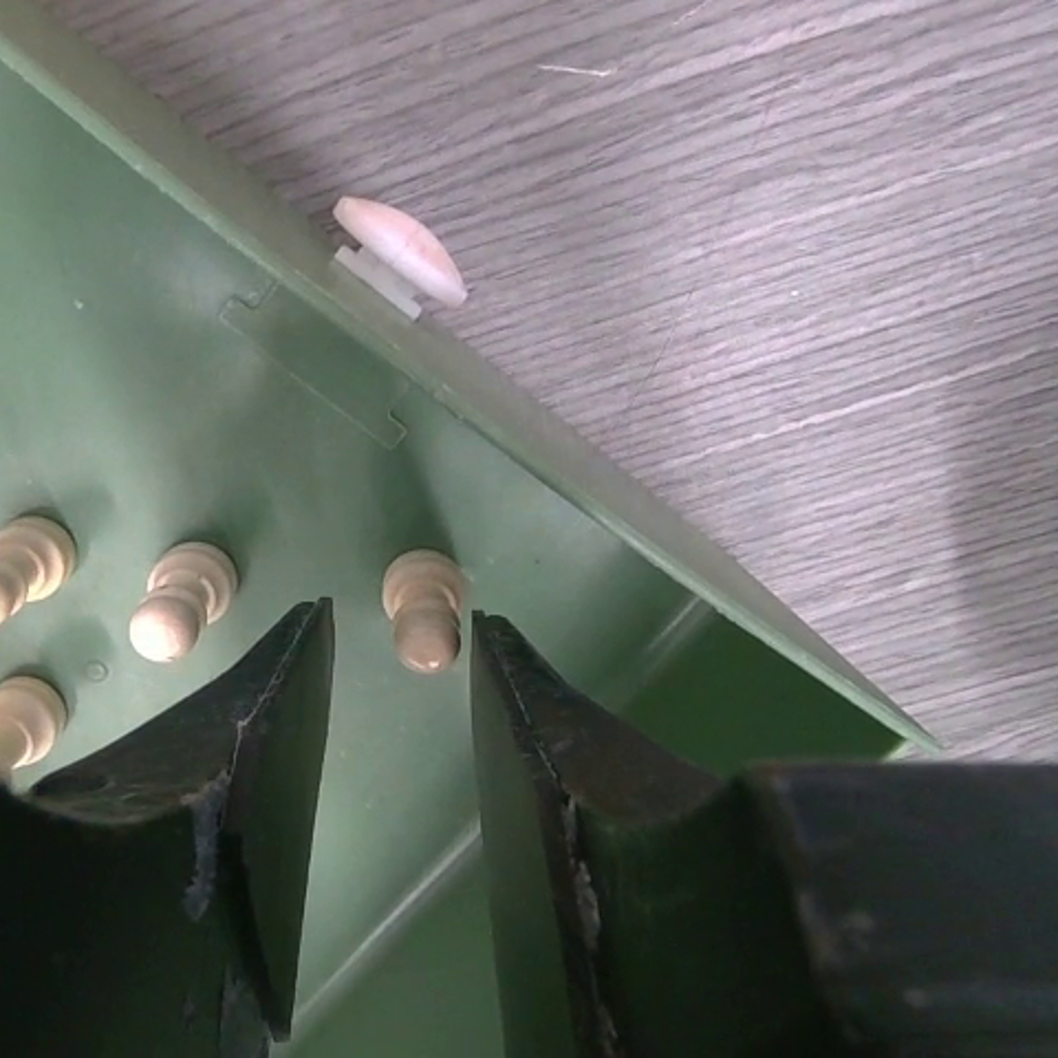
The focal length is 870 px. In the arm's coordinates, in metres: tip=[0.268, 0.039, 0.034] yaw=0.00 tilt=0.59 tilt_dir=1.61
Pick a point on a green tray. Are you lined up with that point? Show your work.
Green tray: at (1, 296)
Going straight down, the gripper lands at: (397, 631)
Gap right in the picture: about -0.071 m
Gap up in the picture: about 0.055 m
Picture right, in the arm's axes = (cos(yaw), sin(yaw)) = (cos(0.00), sin(0.00)) = (1.000, 0.000)
Picture up, in the arm's axes = (-sin(yaw), cos(yaw)) = (0.000, 1.000)
Move = gap right * picture right + gap up * picture up = -0.071 * (1.000, 0.000) + 0.055 * (0.000, 1.000) = (-0.071, 0.055) m
Target = tip + move = (0.268, 0.039) + (-0.071, 0.055) = (0.197, 0.094) m
Length of the move = sqrt((-0.071)^2 + 0.055^2) = 0.090 m
Lined up (within 0.02 m)? 0.090 >= 0.02, so no
